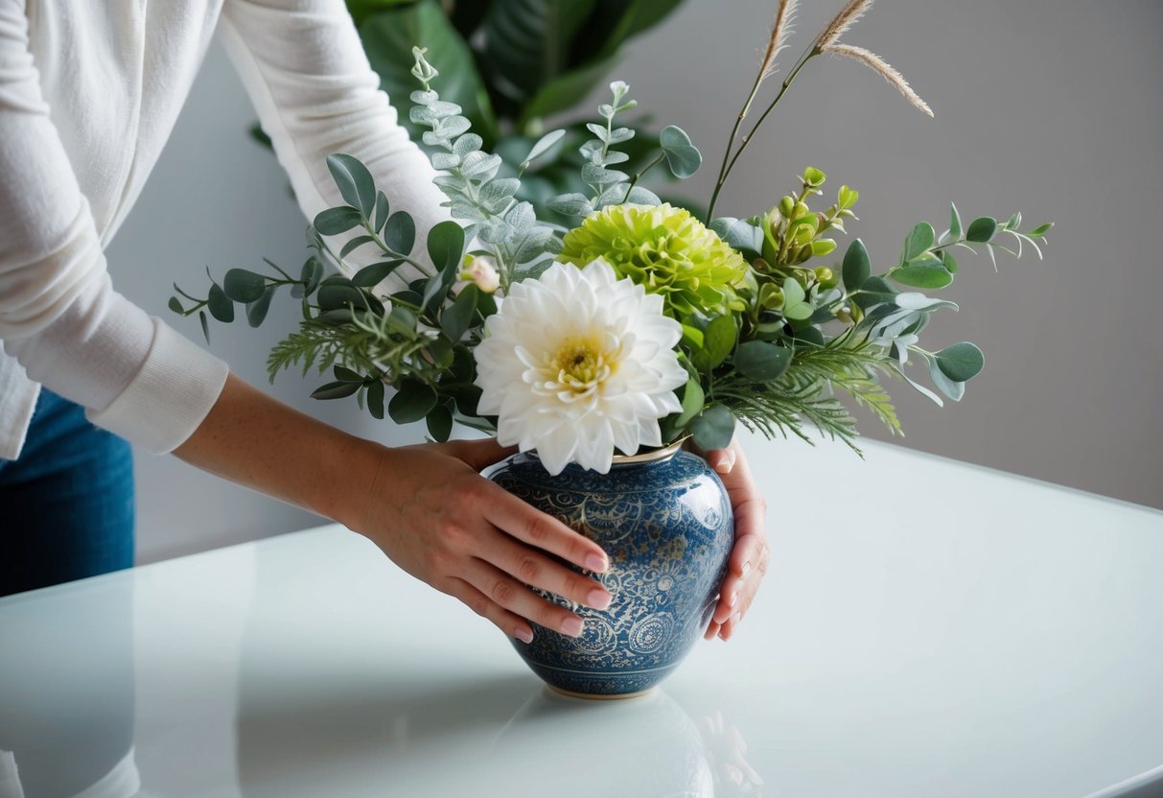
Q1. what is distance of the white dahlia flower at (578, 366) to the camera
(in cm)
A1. Somewhere near 108.9 cm.

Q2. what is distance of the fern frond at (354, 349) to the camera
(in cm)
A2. Somewhere near 114.3 cm.

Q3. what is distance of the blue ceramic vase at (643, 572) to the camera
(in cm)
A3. Somewhere near 116.8 cm.

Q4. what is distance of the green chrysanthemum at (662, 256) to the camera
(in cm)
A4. Somewhere near 113.3 cm.

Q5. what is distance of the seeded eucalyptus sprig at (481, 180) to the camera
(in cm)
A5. Somewhere near 122.2 cm.

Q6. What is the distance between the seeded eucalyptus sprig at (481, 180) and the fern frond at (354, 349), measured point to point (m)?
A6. About 0.167 m, straight-line.

